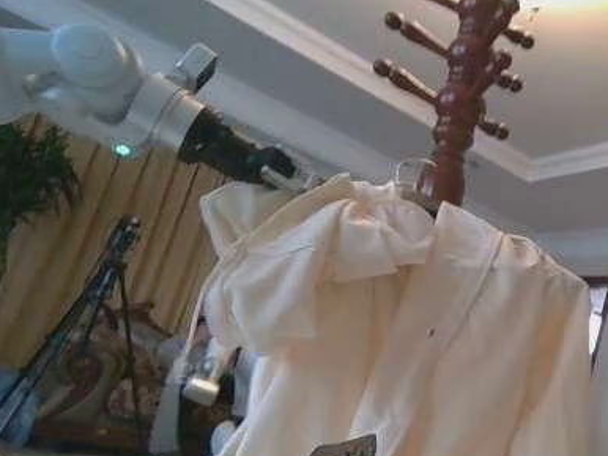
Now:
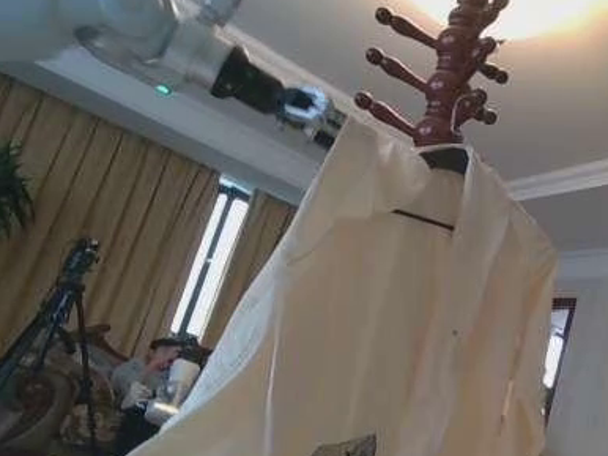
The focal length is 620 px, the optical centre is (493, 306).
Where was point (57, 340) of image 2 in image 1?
[102, 316]
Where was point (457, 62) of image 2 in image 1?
[480, 25]
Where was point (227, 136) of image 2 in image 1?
[264, 114]
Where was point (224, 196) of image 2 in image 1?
hidden
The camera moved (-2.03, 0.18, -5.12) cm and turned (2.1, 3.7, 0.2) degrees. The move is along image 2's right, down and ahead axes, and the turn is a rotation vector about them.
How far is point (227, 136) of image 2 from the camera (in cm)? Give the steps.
Match in image 1: (264, 114)
Lens distortion: small
With the camera's turn undone = (264, 114) rotated by (-2.1, -3.7, -0.2) degrees = (219, 135)
Shift in x = 219 - 227 = -8 px, too small to triangulate
Estimated depth ≈ 422.0 cm
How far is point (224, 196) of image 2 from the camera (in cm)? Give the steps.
Match in image 1: hidden, so can't triangulate
Estimated depth ≈ 490.1 cm
